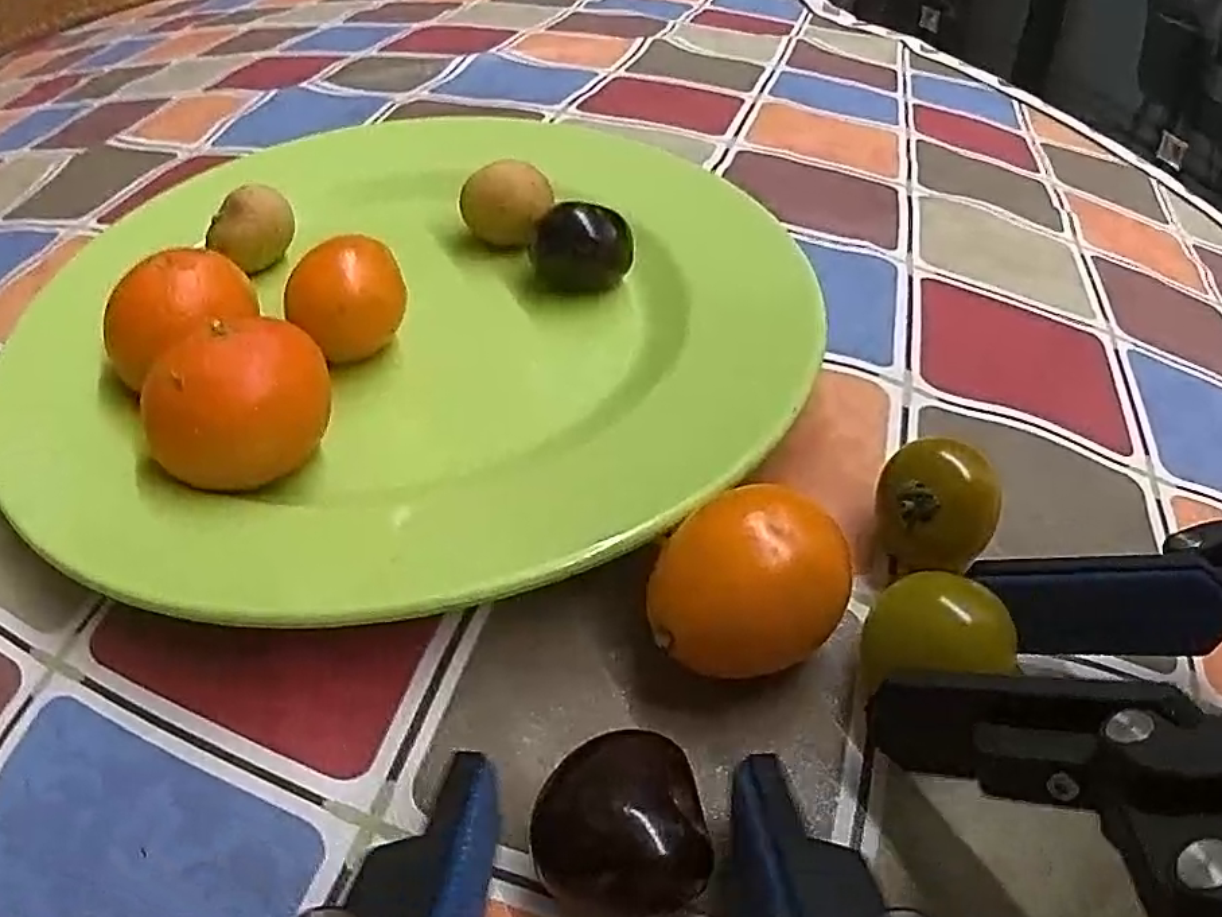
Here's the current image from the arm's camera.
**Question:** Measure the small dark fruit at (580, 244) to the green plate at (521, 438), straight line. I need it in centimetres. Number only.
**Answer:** 6.2

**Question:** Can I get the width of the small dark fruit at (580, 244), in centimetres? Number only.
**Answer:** 2.7

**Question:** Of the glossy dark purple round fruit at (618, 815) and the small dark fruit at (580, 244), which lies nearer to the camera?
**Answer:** glossy dark purple round fruit

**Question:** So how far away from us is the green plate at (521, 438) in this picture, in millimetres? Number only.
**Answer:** 180

